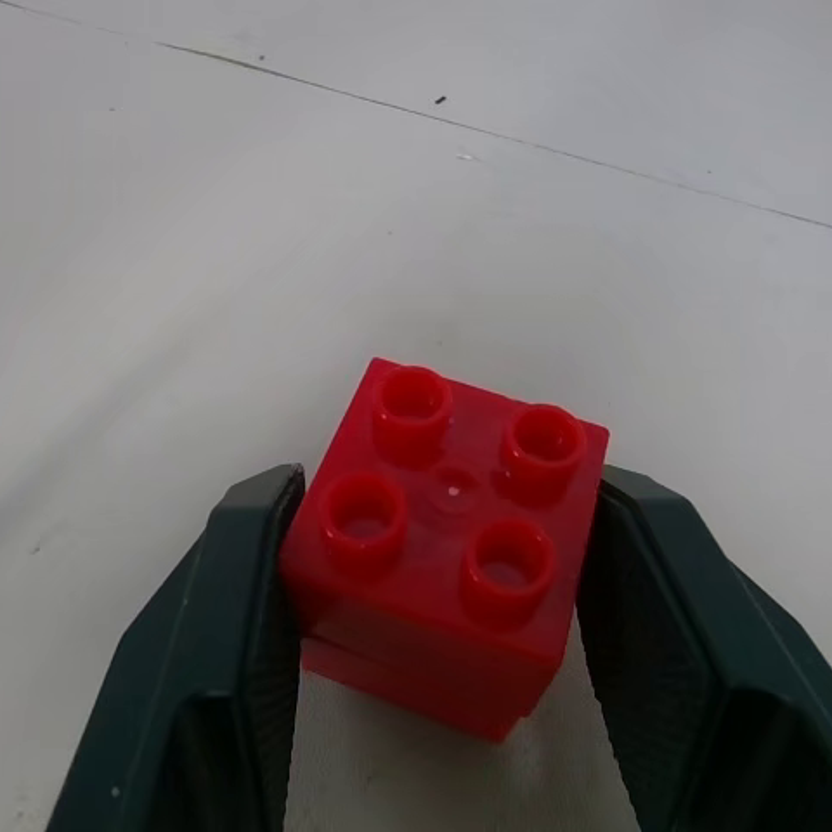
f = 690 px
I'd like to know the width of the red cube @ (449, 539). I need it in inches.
1.2
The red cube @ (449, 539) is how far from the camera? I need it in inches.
3.0
